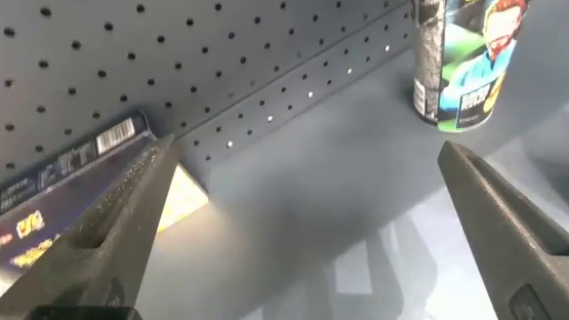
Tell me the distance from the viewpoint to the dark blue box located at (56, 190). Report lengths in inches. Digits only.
9.6
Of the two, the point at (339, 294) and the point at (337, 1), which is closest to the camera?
point at (339, 294)
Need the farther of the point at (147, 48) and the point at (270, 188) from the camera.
point at (270, 188)
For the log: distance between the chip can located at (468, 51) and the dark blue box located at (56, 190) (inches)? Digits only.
12.3
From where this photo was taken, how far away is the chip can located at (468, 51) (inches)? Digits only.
9.5
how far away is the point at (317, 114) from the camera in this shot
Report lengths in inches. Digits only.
14.2
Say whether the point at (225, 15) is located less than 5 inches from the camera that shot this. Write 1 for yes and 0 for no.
0
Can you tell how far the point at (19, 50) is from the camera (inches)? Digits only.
8.3
